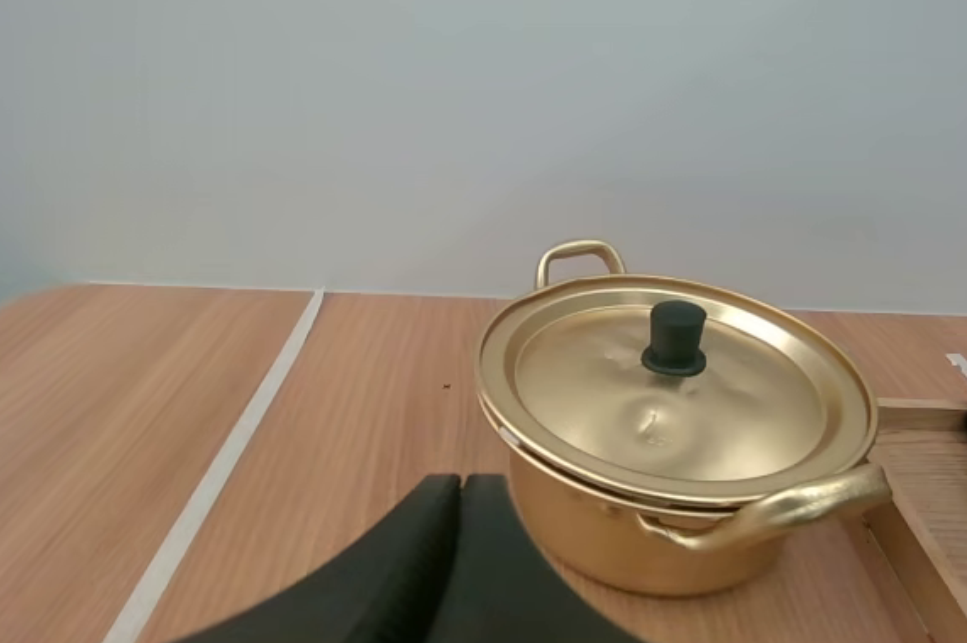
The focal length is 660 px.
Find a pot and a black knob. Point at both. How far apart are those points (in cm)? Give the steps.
Pot: at (679, 423), depth ≈ 25.6 cm
Black knob: at (676, 356), depth ≈ 27.5 cm
Offset across the image ≈ 2.6 cm
Depth offset = 27.5 - 25.6 = 1.9 cm
Total distance = sqrt(offset across the image^2 + depth offset^2) = sqrt(2.6^2 + 1.9^2) = 3.2 cm
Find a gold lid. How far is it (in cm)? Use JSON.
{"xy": [778, 415], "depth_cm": 26.5}
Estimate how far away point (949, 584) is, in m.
0.253
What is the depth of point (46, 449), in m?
0.334
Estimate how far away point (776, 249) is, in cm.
47.8
